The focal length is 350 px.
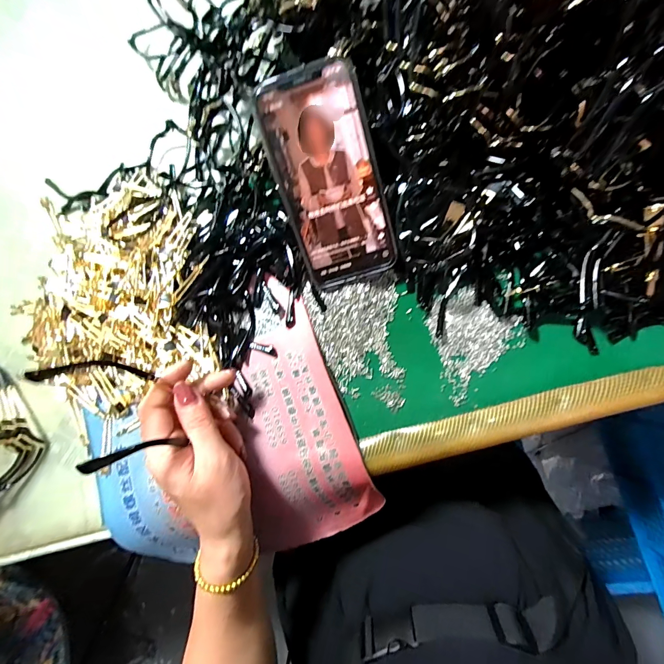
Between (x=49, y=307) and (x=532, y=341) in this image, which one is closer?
(x=532, y=341)

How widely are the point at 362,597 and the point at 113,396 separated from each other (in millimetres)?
315

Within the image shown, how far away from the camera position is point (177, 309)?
12.86 inches

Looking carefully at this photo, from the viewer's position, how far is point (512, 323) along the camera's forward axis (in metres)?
0.290

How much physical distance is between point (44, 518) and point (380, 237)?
42.7cm

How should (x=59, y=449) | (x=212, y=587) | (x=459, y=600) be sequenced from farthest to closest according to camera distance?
(x=59, y=449), (x=459, y=600), (x=212, y=587)

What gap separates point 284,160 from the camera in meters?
0.268

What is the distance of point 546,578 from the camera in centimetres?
32.6

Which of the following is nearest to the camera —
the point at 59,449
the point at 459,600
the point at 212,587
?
the point at 212,587

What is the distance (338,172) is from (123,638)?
145.8 centimetres

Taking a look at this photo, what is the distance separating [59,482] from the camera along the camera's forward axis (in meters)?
0.348

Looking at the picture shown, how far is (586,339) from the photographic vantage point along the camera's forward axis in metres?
0.278

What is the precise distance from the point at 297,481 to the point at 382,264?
0.203 m

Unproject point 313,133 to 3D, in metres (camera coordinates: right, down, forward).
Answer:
(-0.014, -0.150, 0.261)

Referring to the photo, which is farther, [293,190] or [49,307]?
[49,307]

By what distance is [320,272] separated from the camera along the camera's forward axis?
302 millimetres

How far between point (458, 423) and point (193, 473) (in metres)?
0.211

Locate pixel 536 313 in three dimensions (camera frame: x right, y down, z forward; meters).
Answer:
(0.169, -0.015, 0.286)

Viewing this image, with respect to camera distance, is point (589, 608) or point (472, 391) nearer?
point (472, 391)

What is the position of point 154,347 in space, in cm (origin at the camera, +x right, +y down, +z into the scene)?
(-16.7, 1.4, 32.5)

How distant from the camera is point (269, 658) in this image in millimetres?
310

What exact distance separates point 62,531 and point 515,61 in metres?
0.530

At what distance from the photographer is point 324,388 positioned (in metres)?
0.306
